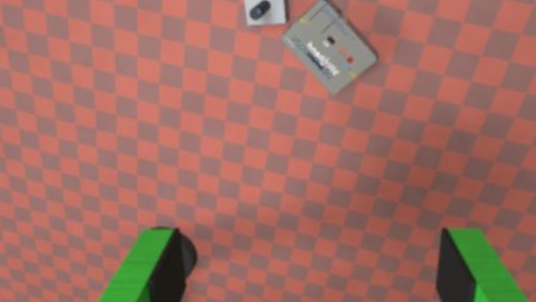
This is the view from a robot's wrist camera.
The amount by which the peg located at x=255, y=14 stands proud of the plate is 0.040 meters.
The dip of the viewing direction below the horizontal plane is 57 deg.
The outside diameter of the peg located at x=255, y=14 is 0.012 meters.
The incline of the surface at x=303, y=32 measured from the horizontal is 0 deg.
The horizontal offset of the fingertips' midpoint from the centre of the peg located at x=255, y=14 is 0.090 meters.
